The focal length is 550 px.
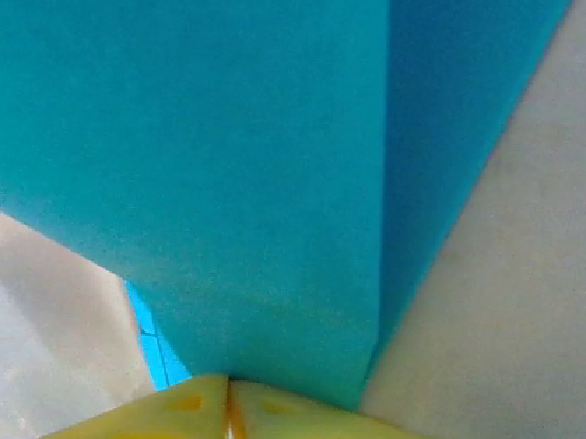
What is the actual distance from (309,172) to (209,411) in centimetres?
3.7

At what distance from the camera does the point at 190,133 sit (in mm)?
70

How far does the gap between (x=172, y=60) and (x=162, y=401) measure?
48 mm

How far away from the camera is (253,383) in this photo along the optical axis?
0.087 m

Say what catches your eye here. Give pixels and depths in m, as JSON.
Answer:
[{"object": "paper", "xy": [209, 78], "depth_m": 0.065}]

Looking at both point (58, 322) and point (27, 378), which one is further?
point (27, 378)

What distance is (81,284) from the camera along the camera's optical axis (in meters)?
0.109

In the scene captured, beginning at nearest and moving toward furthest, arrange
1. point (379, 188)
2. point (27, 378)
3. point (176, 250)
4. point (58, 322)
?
1. point (379, 188)
2. point (176, 250)
3. point (58, 322)
4. point (27, 378)

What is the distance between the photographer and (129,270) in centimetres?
9.2

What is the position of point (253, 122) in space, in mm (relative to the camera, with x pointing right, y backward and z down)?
(-5, -65, -12)

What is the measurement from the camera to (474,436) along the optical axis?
0.228 feet

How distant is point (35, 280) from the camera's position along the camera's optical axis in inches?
4.80

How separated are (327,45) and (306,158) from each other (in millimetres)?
13

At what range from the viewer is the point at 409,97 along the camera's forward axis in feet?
0.183

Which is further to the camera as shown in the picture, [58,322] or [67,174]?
[58,322]

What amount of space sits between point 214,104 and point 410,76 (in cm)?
2.4

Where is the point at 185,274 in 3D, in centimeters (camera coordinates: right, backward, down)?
(-1.7, -8.5, 0.9)

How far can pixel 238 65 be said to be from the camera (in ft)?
0.205
